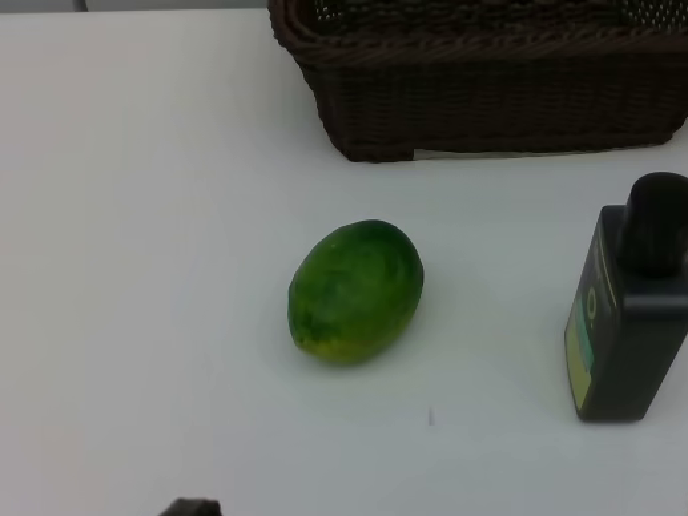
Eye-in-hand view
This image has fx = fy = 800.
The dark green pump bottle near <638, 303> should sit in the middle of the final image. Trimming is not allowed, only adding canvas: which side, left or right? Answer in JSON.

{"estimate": "right"}

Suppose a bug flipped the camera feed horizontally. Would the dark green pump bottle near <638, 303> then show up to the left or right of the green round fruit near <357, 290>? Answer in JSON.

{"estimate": "left"}

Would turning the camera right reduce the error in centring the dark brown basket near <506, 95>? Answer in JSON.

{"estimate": "yes"}

